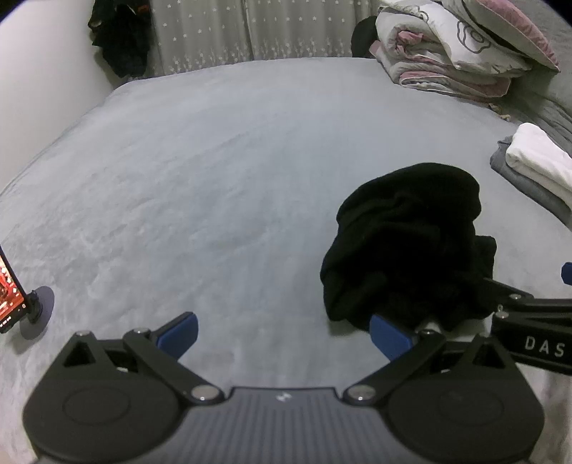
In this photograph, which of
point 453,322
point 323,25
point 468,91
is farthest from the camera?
point 323,25

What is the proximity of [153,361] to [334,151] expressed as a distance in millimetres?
387

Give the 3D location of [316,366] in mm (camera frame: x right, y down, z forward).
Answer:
(25, 87, 190)

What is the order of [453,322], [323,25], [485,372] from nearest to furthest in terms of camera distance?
[485,372], [453,322], [323,25]

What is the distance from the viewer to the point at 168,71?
1.651 m

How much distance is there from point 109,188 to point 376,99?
2.061ft

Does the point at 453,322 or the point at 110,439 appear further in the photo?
the point at 453,322

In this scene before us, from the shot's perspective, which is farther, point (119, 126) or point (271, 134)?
point (119, 126)

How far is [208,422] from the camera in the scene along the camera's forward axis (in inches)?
2.02

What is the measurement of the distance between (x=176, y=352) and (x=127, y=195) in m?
0.336

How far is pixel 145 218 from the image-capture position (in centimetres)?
31.8

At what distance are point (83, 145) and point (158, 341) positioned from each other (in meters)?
0.768

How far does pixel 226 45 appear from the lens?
4.950 ft

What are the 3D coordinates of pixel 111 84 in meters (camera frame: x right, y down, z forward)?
(-1.481, -1.447, 1.634)

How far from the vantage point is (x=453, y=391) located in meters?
0.055

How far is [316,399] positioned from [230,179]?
1.093 ft

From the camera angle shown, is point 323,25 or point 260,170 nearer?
point 260,170

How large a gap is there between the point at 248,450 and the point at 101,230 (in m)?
0.368

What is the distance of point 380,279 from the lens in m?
0.185

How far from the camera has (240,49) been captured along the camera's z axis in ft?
5.013

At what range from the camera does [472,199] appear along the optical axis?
144mm

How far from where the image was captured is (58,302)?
9.32 inches

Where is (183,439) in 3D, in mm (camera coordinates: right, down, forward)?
(-21, 40, 44)
